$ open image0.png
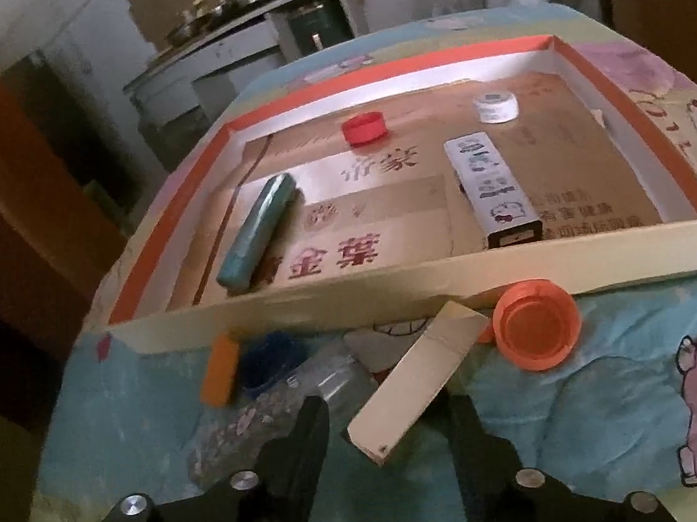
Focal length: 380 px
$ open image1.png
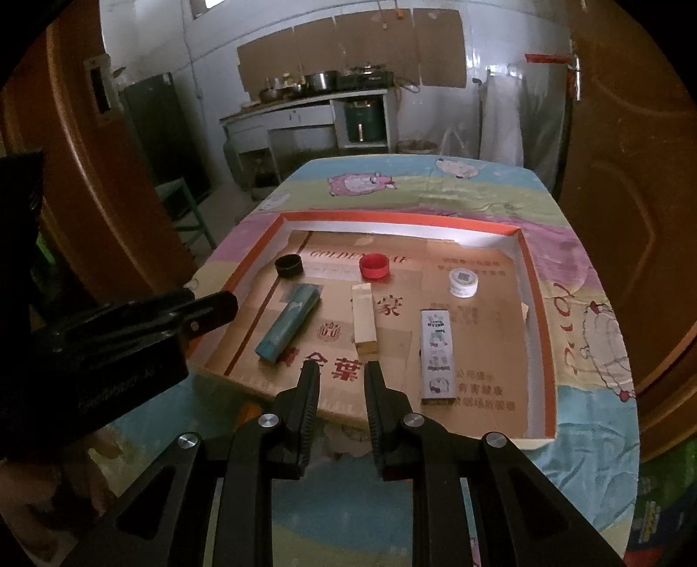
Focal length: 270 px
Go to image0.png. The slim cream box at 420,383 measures 1.6 cm across.
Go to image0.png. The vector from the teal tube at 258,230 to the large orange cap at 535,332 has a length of 15.4 cm.
